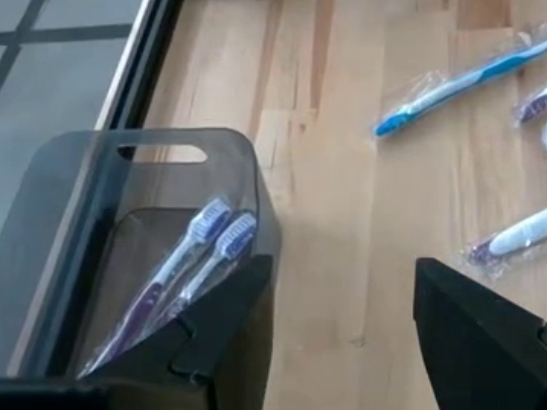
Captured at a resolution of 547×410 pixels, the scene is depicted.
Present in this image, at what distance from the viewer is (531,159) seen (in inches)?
11.83

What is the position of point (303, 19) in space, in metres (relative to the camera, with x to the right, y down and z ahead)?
(0.026, -0.155, 0.410)

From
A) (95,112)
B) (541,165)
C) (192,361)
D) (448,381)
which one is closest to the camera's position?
(192,361)

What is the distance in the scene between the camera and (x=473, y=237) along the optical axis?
0.288 meters

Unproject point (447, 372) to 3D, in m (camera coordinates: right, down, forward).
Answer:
(0.031, 0.030, 0.085)

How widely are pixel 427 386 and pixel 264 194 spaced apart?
0.448 feet

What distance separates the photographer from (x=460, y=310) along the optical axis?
0.078 metres

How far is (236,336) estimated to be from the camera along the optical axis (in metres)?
0.071

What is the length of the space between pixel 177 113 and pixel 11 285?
179mm

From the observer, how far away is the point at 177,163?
37.3 cm

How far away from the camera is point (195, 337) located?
0.070 metres

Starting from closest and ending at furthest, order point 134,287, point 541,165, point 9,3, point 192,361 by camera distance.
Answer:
point 192,361, point 541,165, point 134,287, point 9,3

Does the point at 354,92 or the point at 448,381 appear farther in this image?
the point at 354,92

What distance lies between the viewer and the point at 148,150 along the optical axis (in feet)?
1.267

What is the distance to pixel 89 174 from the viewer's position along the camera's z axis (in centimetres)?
31.8

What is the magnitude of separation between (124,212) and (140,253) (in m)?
0.038

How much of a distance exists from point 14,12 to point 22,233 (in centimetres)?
224.8

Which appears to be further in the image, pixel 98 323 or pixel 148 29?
pixel 148 29

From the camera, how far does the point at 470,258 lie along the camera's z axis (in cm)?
28.3

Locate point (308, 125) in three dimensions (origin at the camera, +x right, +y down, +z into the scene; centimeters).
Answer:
(2.6, -5.8, 35.9)

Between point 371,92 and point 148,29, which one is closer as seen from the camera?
point 371,92

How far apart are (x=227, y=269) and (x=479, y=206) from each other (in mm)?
160

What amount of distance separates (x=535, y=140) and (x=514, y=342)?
281 millimetres
